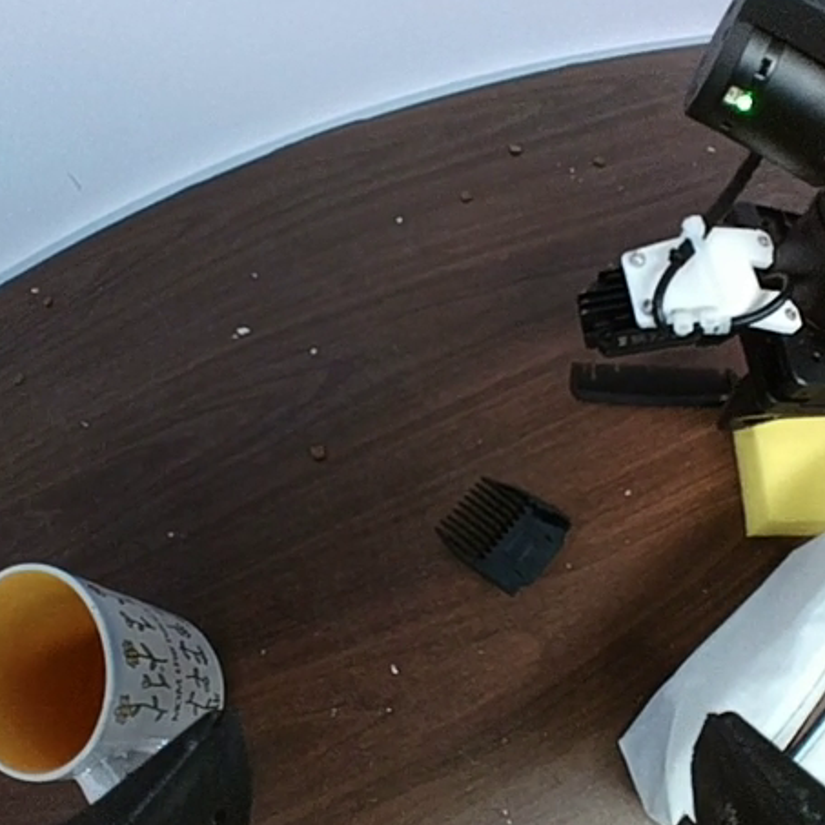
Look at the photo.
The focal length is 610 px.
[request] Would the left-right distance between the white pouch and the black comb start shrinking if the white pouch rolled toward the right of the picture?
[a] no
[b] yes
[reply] a
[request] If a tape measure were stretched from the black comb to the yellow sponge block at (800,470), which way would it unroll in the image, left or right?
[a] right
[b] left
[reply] a
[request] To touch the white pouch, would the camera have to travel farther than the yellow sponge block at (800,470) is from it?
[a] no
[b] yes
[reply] a
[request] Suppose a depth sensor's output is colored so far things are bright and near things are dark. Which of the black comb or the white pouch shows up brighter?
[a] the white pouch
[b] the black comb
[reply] b
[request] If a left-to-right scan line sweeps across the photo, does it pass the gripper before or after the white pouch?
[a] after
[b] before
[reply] b
